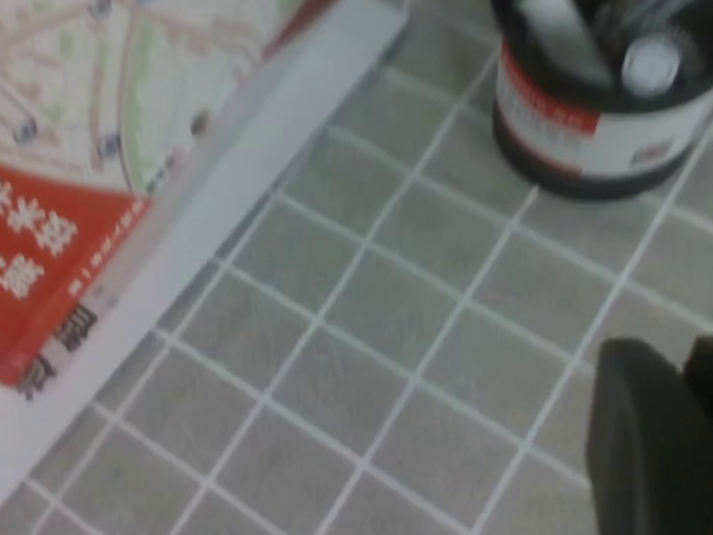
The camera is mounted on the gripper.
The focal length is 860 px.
As far as I can tell, the spot at pixel [619, 53] is 291 mm from the camera.
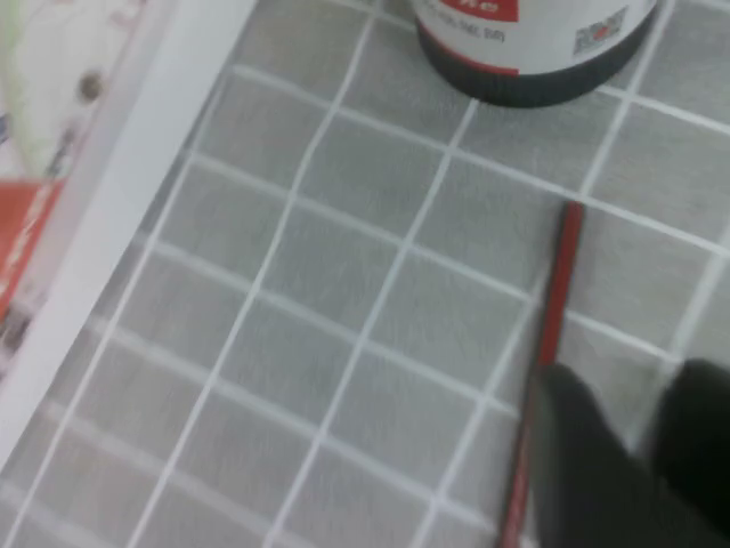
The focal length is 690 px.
As far as I can tell, the spot at pixel [570, 420] is 95 mm from the camera.
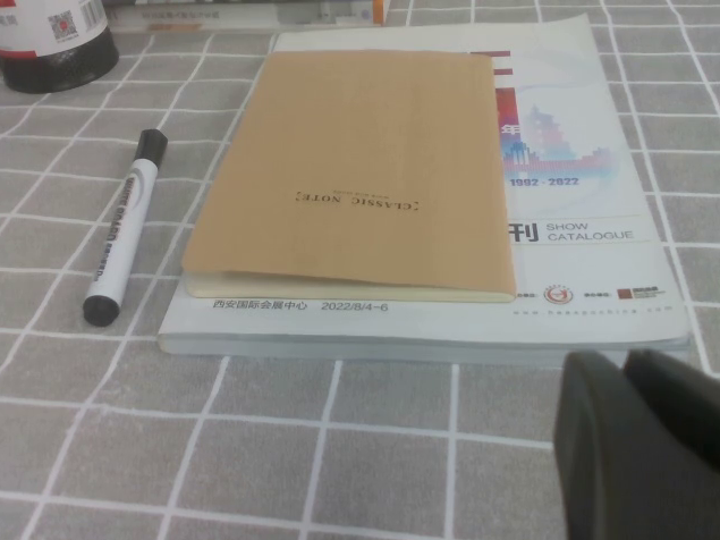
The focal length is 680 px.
As far as I can tell, the spot at pixel [82, 163] is 411 mm from the camera.
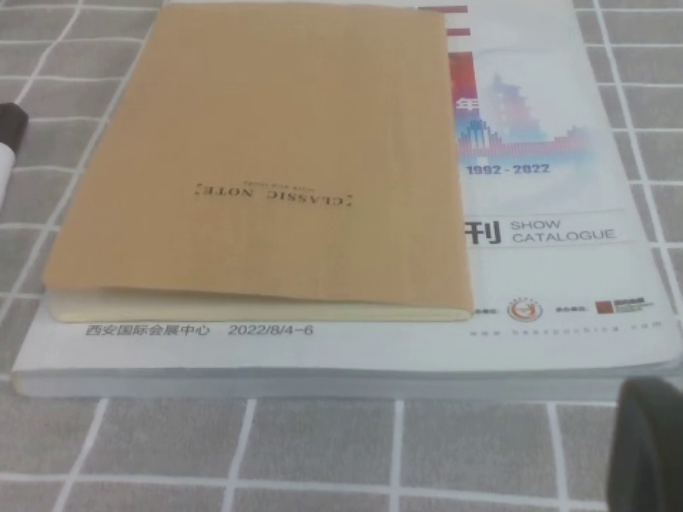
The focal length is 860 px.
As far as I can tell, the tan notebook located at [270, 169] is 336 mm from the camera.
